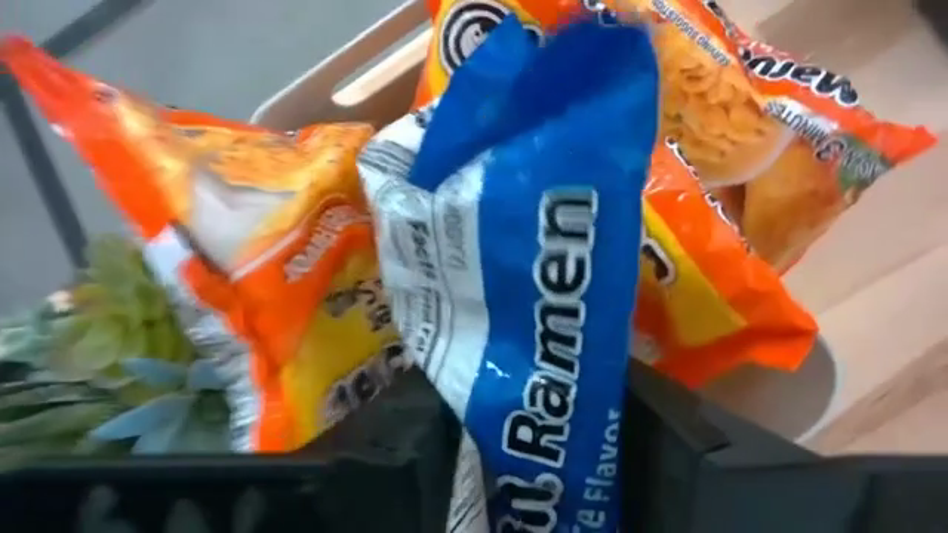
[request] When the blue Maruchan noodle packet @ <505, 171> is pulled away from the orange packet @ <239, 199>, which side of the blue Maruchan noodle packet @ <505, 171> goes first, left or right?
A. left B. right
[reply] B
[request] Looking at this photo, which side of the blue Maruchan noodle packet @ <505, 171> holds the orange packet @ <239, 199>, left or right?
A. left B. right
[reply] A
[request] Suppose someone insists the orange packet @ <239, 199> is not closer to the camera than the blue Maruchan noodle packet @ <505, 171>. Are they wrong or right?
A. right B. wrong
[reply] A
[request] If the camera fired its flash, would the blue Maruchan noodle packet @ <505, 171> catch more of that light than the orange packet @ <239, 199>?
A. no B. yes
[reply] B
